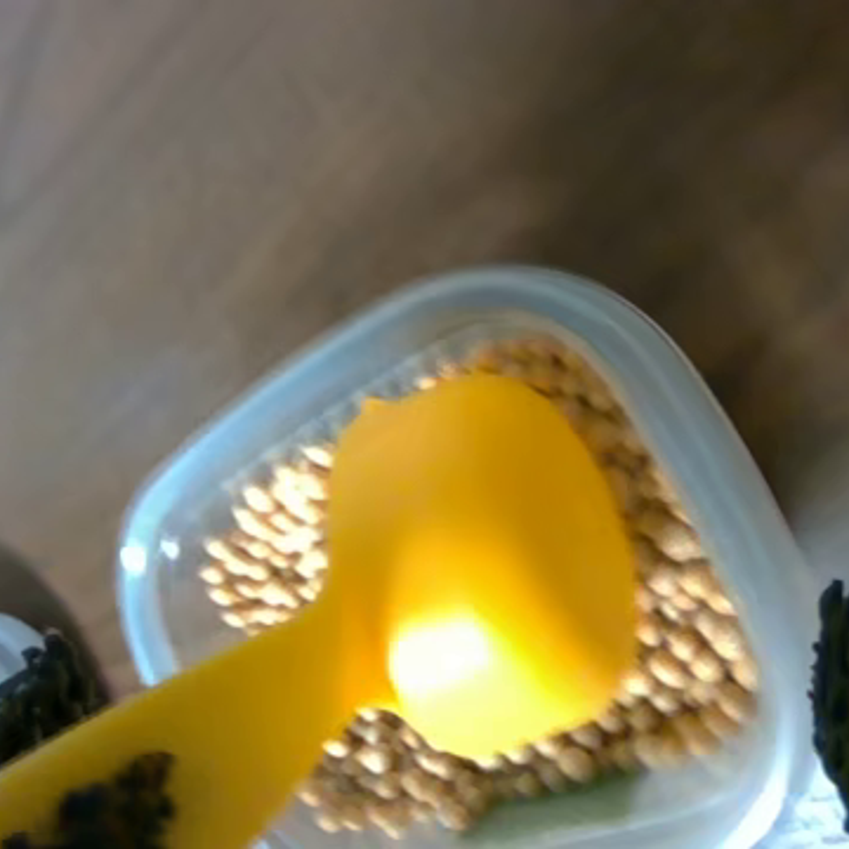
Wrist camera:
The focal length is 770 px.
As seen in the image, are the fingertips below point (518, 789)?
No.
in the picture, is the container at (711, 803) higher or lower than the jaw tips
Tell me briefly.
In the picture, the container at (711, 803) appears lower than the jaw tips.
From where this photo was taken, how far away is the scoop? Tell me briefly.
Around 11.6 centimetres.
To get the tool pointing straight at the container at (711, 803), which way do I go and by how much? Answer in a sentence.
Move the gripper 4.8 centimetres to the right and 4.2 centimetres down.
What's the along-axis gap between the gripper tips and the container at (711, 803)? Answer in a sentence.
The container at (711, 803) is 2.0 centimetres ahead.
